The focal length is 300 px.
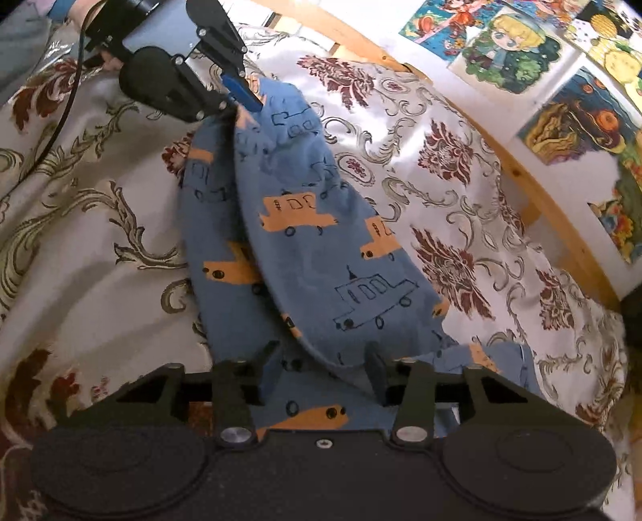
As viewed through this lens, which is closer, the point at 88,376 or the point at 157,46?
the point at 88,376

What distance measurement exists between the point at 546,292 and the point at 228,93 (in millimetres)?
581

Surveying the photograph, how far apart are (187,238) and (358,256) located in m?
0.131

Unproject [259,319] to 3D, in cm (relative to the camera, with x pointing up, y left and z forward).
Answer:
(-2.5, 3.9, 17.4)

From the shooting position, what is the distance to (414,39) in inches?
29.93

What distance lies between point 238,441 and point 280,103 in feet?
1.145

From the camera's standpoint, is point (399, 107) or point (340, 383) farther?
point (399, 107)

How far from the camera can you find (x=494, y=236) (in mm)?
517

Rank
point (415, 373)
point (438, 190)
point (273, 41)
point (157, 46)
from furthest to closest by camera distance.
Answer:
point (438, 190) > point (273, 41) > point (157, 46) > point (415, 373)

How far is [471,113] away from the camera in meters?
0.736

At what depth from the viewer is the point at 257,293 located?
0.601 ft

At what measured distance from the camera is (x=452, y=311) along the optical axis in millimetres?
327

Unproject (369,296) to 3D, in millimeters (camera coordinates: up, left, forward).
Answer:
(-13, -31, 207)

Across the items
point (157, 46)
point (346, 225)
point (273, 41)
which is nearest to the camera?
point (157, 46)

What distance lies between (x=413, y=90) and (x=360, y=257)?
1.764 feet

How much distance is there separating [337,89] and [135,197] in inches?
14.43

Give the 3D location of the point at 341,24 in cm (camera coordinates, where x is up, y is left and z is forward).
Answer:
(55.3, -3.6, 48.3)

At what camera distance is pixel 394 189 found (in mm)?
440

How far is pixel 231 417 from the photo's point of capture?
6.0 centimetres

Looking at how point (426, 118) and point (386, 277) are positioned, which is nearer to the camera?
point (386, 277)

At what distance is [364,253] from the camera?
244mm

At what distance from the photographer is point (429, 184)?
1.671ft

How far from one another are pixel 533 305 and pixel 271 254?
482 mm
